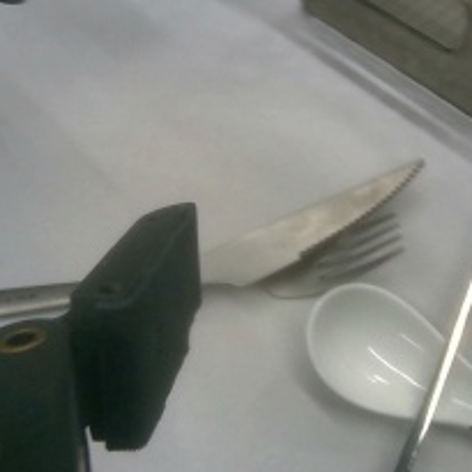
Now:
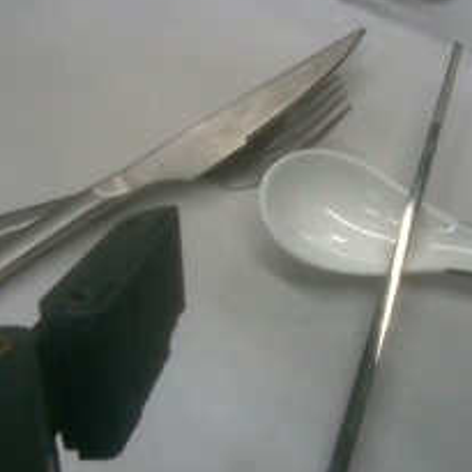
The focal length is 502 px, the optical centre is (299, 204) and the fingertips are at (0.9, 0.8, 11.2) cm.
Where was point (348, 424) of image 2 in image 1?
out of view
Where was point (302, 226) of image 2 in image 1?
[342, 360]
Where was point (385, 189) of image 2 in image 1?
[425, 336]
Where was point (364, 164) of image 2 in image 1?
[408, 306]
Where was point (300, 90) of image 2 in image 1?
[355, 214]
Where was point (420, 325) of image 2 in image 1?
out of view
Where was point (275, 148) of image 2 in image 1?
[323, 265]
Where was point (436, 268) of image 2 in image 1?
[460, 423]
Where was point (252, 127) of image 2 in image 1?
[305, 244]
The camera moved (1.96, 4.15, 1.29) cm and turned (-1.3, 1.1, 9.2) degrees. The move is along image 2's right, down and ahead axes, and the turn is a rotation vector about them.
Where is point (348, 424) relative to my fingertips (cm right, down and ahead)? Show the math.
Same point in image 1: out of view, so can't triangulate
Depth ≈ 15.0 cm
Right of the camera = (x - centre x) · depth / focal length = (348 - 299) · 15.0 / 502 = 1.5 cm
Down from the camera = (y - centre y) · depth / focal length = (424 - 204) · 15.0 / 502 = 6.6 cm
From the fingertips = (right, down, depth) - fingertips = (1.5, 6.6, 15.0) - (0.9, 0.8, 11.2) = (0.6, 5.8, 3.8) cm
Between the fingers? no
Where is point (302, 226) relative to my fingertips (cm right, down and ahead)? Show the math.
Same point in image 1: (342, 360)
Lens distortion: small
Without the rotation = (342, 360) rotated by (1.3, -1.1, -9.2) degrees = (355, 339)
Parallax in y = 339 - 226 = 113 px
Pixels from centre = 339 - 204 = 135 px
Depth = (focal length · move down - pixels from centre · move ahead) / parallax = (502 · 4.15 - 135 · 1.29) / 113 = (2083.3 - 174.15) / 113 = 1909.15 / 113 = 16.9 cm
Right of the camera = (x - centre x) · depth / focal length = (302 - 299) · 16.9 / 502 = 0.1 cm
Down from the camera = (y - centre y) · depth / focal length = (226 - 204) · 16.9 / 502 = 0.7 cm
From the fingertips = (right, down, depth) - fingertips = (0.1, 0.7, 16.9) - (0.9, 0.8, 11.2) = (-0.8, -0.1, 5.7) cm
Between the fingers? no
